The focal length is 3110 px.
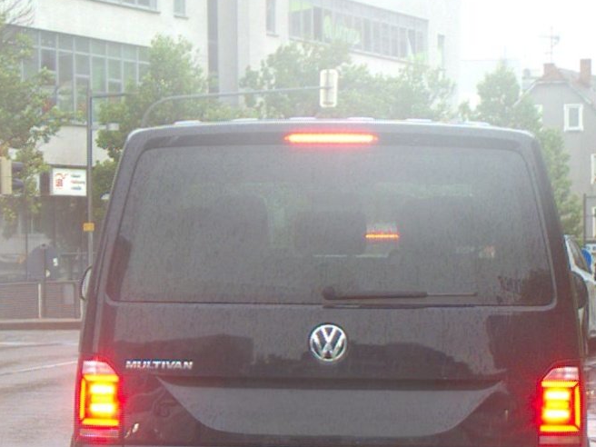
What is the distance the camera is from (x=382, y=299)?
35.2 ft

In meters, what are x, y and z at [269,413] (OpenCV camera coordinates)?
(-0.09, 0.63, 10.34)

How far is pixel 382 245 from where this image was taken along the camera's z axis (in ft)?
35.2

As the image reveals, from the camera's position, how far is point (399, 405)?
10676 millimetres

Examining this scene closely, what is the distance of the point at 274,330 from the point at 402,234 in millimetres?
545

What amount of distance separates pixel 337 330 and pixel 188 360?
522 mm

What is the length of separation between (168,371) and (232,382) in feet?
0.76

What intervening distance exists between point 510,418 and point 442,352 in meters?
0.32

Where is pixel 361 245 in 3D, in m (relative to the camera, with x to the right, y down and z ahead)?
(0.22, 0.08, 10.72)

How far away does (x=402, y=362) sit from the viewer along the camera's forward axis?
35.1 ft

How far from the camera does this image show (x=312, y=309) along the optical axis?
10.7 m

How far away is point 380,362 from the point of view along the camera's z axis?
10692mm

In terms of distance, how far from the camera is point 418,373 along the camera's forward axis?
10674 millimetres

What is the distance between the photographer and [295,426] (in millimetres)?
10692

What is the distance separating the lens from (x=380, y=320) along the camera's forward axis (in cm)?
1068

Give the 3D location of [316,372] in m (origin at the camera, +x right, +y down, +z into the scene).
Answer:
(0.06, 0.51, 10.67)
